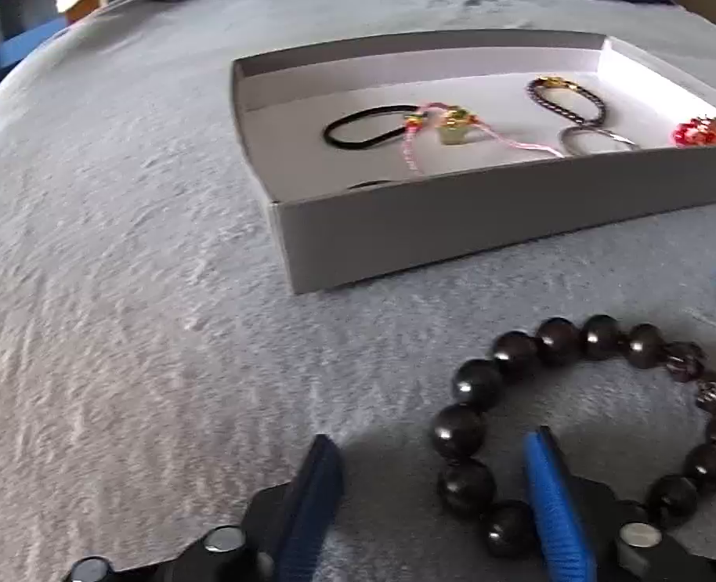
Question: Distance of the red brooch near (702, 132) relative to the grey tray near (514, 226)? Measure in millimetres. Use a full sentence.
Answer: The actual distance between the grey tray near (514, 226) and the red brooch near (702, 132) is close to 182 millimeters.

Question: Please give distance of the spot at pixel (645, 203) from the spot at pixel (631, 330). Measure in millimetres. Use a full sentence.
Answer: The actual distance between the spot at pixel (645, 203) and the spot at pixel (631, 330) is close to 79 millimeters.

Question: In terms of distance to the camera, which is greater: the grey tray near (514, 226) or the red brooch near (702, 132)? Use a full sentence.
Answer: As for the grey tray near (514, 226) and the red brooch near (702, 132), the farther away is the red brooch.

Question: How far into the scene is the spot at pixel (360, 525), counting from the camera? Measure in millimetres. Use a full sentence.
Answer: The z-distance from the camera to the spot at pixel (360, 525) is 103 millimeters.

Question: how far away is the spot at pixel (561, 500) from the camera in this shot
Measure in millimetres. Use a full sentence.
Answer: The spot at pixel (561, 500) lies at roughly 78 millimeters from the camera.

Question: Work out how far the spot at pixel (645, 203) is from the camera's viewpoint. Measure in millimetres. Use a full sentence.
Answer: The spot at pixel (645, 203) has a depth from the camera of 177 millimeters.

